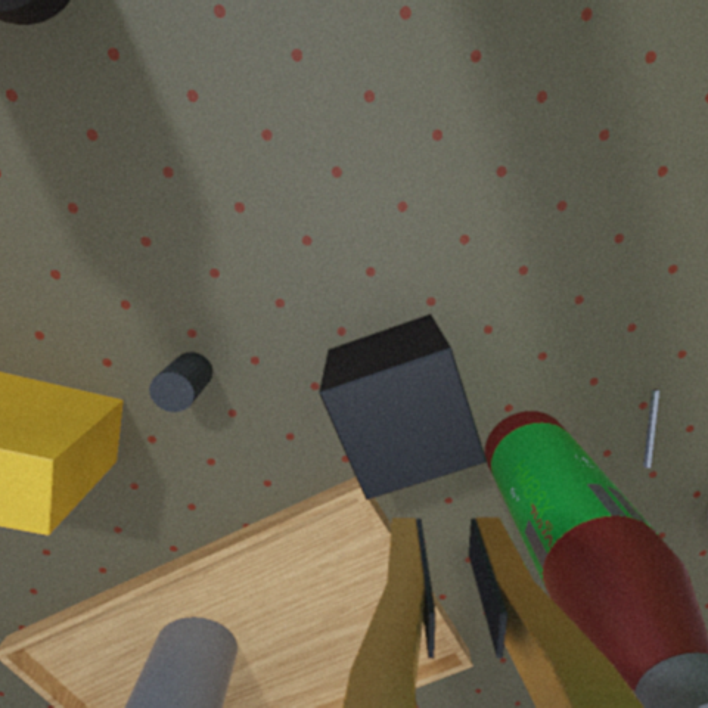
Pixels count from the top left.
- To center the gripper's aim on the tray at (257,593), which vertical direction in the camera picture? Answer in a sentence.
- I'd say down.
- Depth of the surface at (140,642) from the viewer (inches)? Roughly is fine. Tell me briefly.
- Around 12 inches.
- Give the fingertip-relative position of the cylinder at (186,667), gripper frame. Report lengths in inches. Roughly is fine. Answer in a sentence.
- I'd say 5 inches to the left, 7 inches down and 4 inches forward.
- Looking at this frame, how far are the fingertips from the driver bit at (651,427) (inches)? Roughly is fine. Tell me briefly.
- About 8 inches straight-line.
- how far till the fingertips are even with the tray at (257,593)
Report lengths in inches. Roughly is fine. Tell me briefly.
- Close to 5 inches.
- Give me the side offset to the tray at (257,593), measured from the fingertips. Report lengths in inches. Roughly is fine. Tell me briefly.
- Something like 4 inches to the left.
- What forward advance puts the fingertips level with the cap at (180,382) (inches)? Roughly is fine. Tell me briefly.
- Looks like 4 inches.
